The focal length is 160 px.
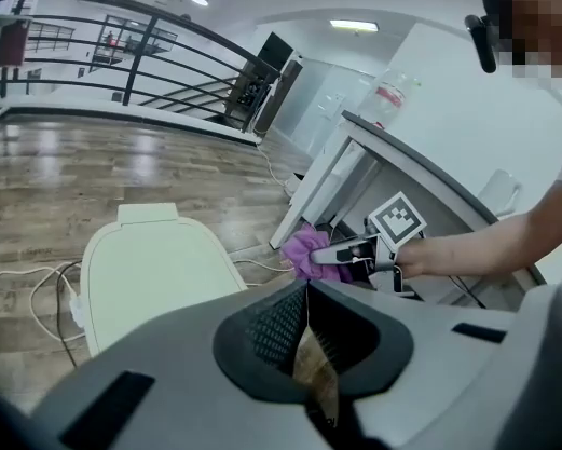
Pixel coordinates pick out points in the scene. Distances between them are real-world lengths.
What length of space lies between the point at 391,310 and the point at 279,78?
8.009 feet

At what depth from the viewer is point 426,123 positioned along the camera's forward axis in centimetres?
67.4

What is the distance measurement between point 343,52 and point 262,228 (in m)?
4.397

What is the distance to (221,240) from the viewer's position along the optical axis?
784mm

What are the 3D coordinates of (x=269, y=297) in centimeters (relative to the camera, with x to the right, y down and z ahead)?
(-0.7, 3.9, 8.6)

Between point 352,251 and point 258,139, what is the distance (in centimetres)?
229.9

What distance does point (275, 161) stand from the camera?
204.8 centimetres

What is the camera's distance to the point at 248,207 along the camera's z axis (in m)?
1.064

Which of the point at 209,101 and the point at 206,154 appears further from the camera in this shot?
the point at 209,101

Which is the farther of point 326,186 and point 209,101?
point 209,101

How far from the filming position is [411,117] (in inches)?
28.57

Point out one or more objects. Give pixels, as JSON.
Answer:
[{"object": "bin", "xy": [148, 274]}]

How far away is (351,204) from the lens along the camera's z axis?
1.252 metres

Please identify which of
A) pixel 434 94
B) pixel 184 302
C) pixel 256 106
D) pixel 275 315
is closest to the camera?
pixel 275 315

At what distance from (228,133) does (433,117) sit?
2058 mm

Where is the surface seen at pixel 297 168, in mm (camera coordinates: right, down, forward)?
(222, -805, 2236)

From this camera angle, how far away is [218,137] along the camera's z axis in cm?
172.2

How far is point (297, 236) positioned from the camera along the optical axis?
311 millimetres
